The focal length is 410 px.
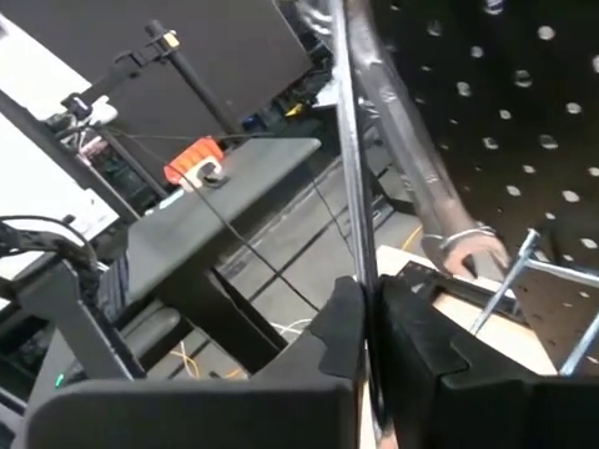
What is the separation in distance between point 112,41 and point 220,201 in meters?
2.363

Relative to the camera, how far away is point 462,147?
0.168 meters

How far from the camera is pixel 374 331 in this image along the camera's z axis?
0.092 m

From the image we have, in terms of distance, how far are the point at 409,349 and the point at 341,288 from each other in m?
0.028

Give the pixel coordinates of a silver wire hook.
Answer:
(598,324)

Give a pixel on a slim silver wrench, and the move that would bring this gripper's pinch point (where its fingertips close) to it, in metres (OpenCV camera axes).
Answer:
[351, 162], offset (-0.008, -0.033, -0.016)

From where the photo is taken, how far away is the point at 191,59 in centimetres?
289.1

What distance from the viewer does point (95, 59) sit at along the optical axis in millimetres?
2688

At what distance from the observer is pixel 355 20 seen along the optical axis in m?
0.115

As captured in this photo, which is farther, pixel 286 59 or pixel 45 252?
pixel 286 59

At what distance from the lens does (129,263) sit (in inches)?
37.42

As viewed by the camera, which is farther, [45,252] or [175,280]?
[175,280]

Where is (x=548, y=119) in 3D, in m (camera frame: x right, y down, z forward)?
(0.082, -0.035, 0.126)

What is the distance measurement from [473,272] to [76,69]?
3.072m

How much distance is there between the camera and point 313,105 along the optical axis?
2251mm

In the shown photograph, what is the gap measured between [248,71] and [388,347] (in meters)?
3.195

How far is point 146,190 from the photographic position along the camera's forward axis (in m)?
3.083

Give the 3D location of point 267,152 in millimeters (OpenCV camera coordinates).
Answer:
(-74, -173, 986)

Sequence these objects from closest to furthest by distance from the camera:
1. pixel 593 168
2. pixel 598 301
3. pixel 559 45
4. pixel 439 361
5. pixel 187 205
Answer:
pixel 439 361 → pixel 559 45 → pixel 593 168 → pixel 598 301 → pixel 187 205
